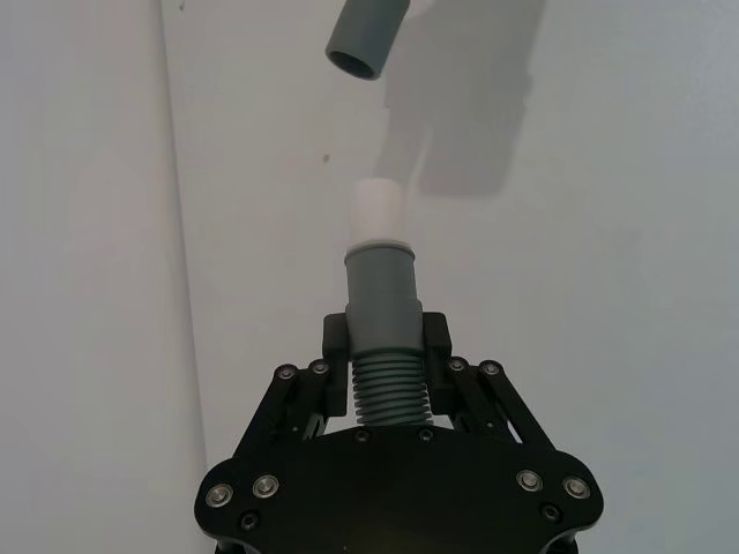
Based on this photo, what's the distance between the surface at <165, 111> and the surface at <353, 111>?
7.9 inches
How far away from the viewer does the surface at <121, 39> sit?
17.4 inches
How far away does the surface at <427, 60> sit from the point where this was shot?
10.8 inches
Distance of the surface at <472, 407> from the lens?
5.0 inches
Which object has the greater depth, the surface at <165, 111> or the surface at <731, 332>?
The surface at <165, 111>
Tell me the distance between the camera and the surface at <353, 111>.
11.5 inches
